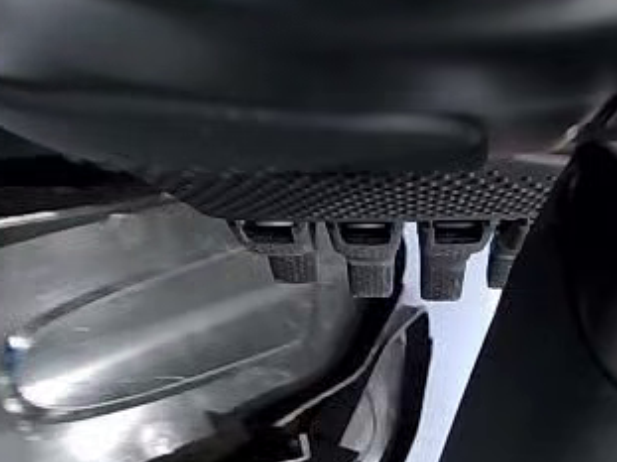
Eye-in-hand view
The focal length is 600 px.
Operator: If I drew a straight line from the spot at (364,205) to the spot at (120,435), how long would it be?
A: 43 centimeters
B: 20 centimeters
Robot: B
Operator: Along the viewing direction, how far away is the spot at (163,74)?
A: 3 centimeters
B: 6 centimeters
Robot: B
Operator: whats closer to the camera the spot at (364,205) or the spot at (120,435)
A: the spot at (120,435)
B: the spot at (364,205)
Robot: B
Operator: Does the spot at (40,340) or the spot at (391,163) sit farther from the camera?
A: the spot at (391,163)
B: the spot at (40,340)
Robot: B
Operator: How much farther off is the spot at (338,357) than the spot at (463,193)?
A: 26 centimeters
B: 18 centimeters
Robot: A
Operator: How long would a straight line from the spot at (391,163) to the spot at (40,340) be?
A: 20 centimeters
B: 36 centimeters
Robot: A
